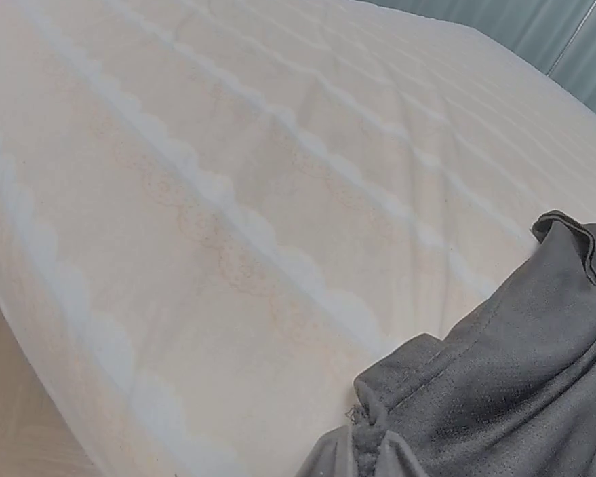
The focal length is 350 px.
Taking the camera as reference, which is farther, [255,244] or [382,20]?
[382,20]

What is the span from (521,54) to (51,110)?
171.3cm

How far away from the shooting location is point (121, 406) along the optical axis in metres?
0.104

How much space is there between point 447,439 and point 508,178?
0.240 m

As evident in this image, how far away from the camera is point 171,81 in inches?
8.64

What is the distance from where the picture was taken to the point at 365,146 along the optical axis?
22.6cm

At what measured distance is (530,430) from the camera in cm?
10.7

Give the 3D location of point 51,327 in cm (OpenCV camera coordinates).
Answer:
(-9.1, 3.1, 11.6)

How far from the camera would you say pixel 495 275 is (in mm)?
177

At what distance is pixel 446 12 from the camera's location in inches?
55.02

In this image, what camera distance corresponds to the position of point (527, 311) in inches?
5.69

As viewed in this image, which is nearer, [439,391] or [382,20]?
[439,391]

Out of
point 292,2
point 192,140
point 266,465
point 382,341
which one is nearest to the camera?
point 266,465

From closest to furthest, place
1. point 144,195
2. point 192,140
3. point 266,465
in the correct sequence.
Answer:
point 266,465
point 144,195
point 192,140

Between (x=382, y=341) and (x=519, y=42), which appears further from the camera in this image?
(x=519, y=42)

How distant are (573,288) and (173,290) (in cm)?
20.5

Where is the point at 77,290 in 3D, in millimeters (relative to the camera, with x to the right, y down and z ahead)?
(-83, 18, 123)

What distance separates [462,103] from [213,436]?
40.0 cm

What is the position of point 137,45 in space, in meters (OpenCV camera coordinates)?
(-0.126, -0.146, 0.245)

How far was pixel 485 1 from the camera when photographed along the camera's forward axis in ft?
4.111

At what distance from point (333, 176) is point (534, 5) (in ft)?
5.373

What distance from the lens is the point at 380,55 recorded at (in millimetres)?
383

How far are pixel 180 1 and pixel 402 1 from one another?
1.638 m
